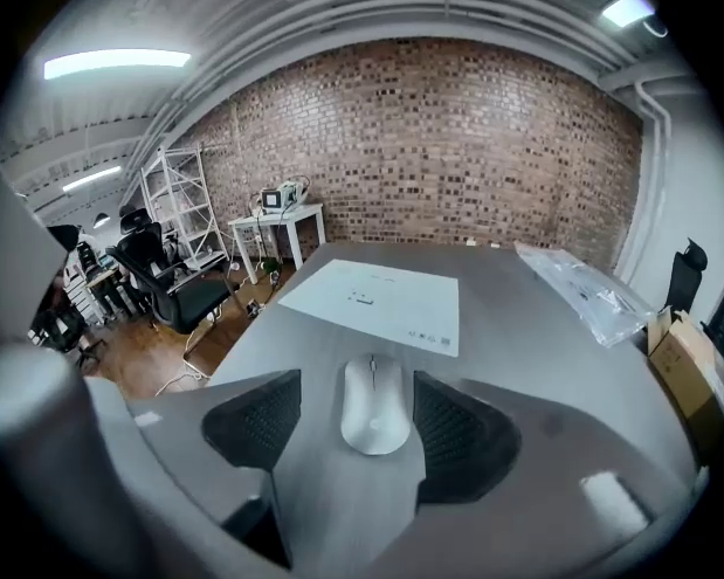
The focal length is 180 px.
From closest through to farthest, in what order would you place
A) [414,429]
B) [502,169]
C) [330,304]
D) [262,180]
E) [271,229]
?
[414,429] → [330,304] → [502,169] → [262,180] → [271,229]

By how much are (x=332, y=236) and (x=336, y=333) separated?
1.801 meters

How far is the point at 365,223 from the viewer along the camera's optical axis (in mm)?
1729

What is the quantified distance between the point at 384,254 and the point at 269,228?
2.120 metres

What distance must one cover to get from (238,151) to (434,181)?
2.298 meters

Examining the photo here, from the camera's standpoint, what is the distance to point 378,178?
1.450 meters

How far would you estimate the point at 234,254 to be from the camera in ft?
8.393

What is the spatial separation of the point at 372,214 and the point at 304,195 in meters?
0.672

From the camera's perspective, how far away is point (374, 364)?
18.8cm

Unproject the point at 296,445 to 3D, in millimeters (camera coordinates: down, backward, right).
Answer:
(148, -129, -61)

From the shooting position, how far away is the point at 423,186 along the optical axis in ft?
4.564

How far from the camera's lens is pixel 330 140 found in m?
1.342

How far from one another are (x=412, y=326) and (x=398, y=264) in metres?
0.204

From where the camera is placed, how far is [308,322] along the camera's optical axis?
0.272 meters

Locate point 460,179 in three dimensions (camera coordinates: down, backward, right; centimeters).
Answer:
(-95.3, -126.8, 85.7)

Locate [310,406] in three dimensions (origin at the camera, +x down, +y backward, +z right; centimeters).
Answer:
(12.4, -16.3, -5.4)

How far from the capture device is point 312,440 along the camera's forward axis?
0.134 meters

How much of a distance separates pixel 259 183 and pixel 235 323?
1.631m

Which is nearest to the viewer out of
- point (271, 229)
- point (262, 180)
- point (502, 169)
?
point (502, 169)

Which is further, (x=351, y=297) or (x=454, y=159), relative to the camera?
(x=454, y=159)

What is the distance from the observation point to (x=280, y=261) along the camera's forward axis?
2325mm

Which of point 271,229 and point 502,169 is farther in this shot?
point 271,229

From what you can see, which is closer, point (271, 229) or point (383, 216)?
point (383, 216)
